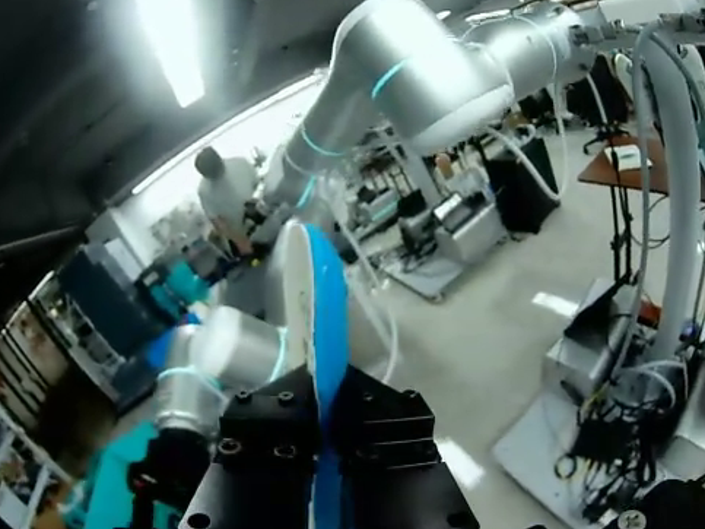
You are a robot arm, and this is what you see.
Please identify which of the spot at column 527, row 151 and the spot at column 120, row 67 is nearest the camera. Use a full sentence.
Of the two, the spot at column 527, row 151 and the spot at column 120, row 67, the one nearest the camera is the spot at column 527, row 151.
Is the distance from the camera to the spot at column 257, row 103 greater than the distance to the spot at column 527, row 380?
yep
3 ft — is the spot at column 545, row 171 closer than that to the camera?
nope
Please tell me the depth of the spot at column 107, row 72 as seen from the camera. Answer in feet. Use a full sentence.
Relative to the camera, the spot at column 107, row 72 sits at a depth of 6.2 ft.
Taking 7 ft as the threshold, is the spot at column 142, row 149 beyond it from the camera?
yep
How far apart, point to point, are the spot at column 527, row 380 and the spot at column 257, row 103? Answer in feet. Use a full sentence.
The spot at column 527, row 380 and the spot at column 257, row 103 sit about 15.8 ft from each other.
